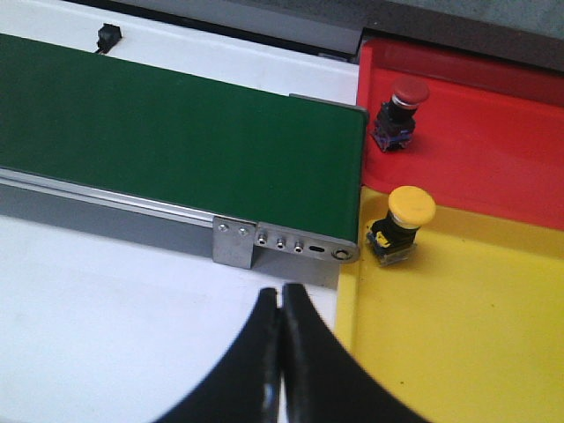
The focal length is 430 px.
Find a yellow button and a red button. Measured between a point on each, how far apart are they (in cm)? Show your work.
Yellow button: pixel (411, 206), depth ≈ 34.2 cm
Red button: pixel (411, 90), depth ≈ 42.9 cm
Gap across the image ≈ 11.6 cm
Depth gap = 42.9 - 34.2 = 8.7 cm
Straight-line distance = √(gap across the image² + depth gap²) = √(11.6² + 8.7²) = 14.5 cm
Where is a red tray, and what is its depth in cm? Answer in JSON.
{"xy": [485, 152], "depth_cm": 49.8}
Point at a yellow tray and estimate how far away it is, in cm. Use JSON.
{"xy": [455, 326], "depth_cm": 36.7}
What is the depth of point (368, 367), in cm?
33.8
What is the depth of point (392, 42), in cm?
54.5
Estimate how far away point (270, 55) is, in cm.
56.2
